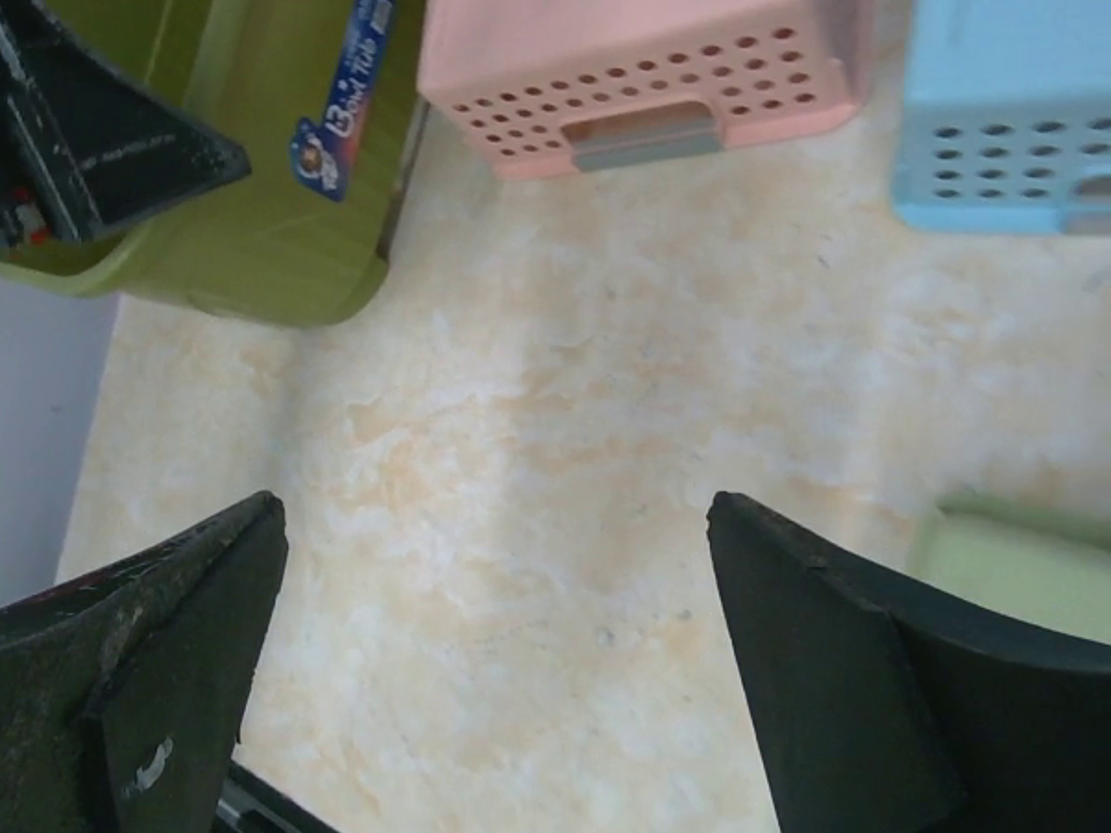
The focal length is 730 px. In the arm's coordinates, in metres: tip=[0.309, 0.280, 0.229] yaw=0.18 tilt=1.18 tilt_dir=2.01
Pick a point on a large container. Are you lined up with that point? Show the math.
Large container: pixel (570, 65)
Where the gripper would land if lowered vertically: (755, 548)
Offset right in the picture ≈ -0.045 m
Offset up in the picture ≈ 0.214 m
Picture right, in the arm's axes = (cos(yaw), sin(yaw)) = (cos(0.18), sin(0.18)) = (0.984, 0.179)
Picture up, in the arm's axes = (-sin(yaw), cos(yaw)) = (-0.179, 0.984)
Move = offset right * picture right + offset up * picture up = -0.045 * (0.984, 0.179) + 0.214 * (-0.179, 0.984) = (-0.083, 0.203) m
Target = tip + move = (0.309, 0.280) + (-0.083, 0.203) = (0.226, 0.483) m
Distance to move = sqrt((-0.083)^2 + 0.203^2) = 0.219 m
Lined up (within 0.02 m)? 0.219 >= 0.02, so no
